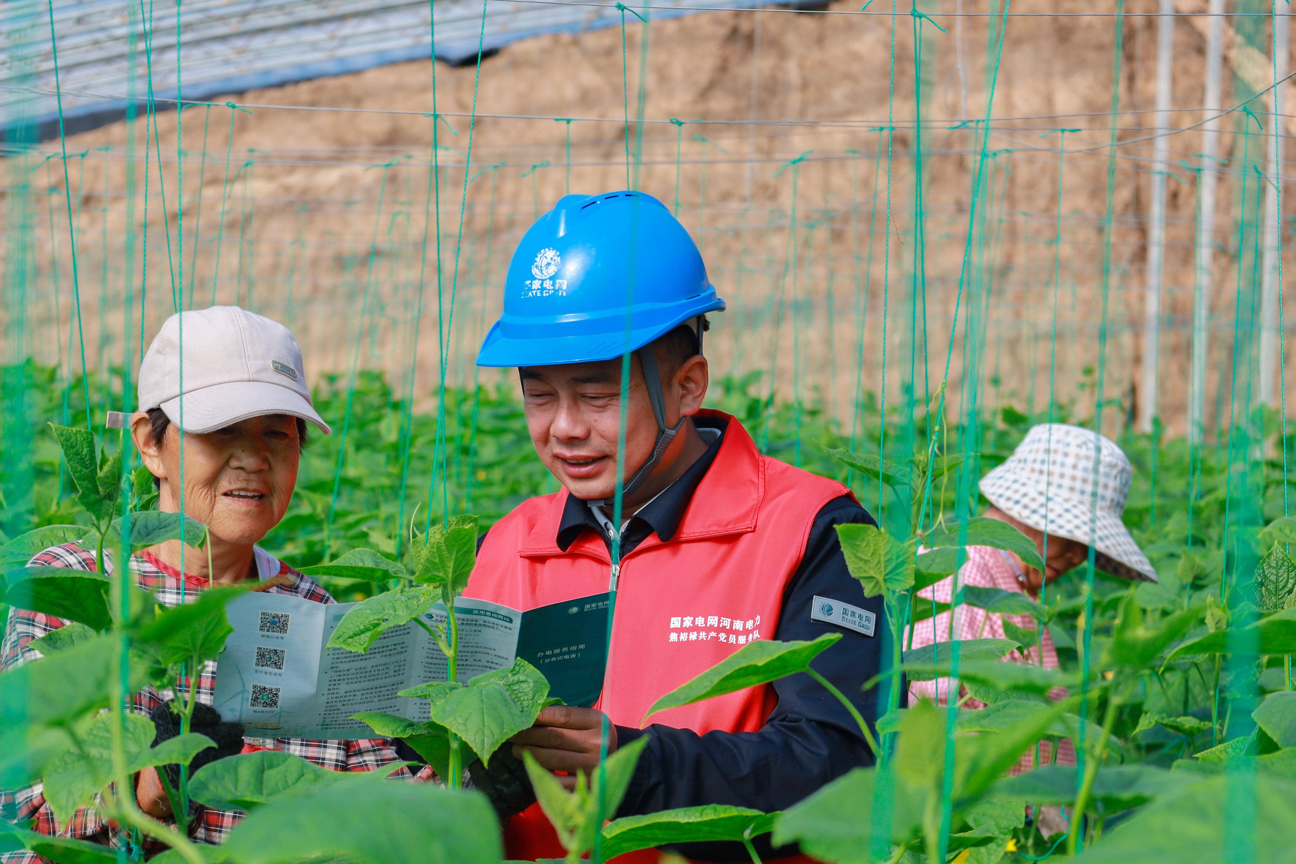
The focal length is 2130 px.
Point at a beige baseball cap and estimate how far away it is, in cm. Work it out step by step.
Pixel: (221, 371)
Edge pixels: (137, 375), (302, 367)
Apparent span = √((302 - 137)² + (375 - 367)²) = 165 px
Real span ≈ 16.7 cm
Depth = focal length · real span / apparent span = 2130 · 16.7 / 165 = 215.6 cm
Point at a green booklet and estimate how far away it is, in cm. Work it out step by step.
Pixel: (397, 662)
Edge pixels: (217, 678), (606, 640)
Apparent span = √((606 - 217)² + (678 - 640)²) = 391 px
Real span ≈ 33.3 cm
Depth = focal length · real span / apparent span = 2130 · 33.3 / 391 = 181.4 cm
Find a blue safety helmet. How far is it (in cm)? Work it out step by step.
Pixel: (601, 295)
Edge pixels: (617, 193), (627, 494)
Apparent span = √((627 - 617)² + (494 - 193)²) = 301 px
Real span ≈ 30.2 cm
Depth = focal length · real span / apparent span = 2130 · 30.2 / 301 = 213.7 cm
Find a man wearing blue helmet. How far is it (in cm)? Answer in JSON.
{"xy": [663, 559], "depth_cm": 211.8}
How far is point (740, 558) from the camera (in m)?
2.071
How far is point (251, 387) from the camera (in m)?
2.126
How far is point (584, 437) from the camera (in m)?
2.126
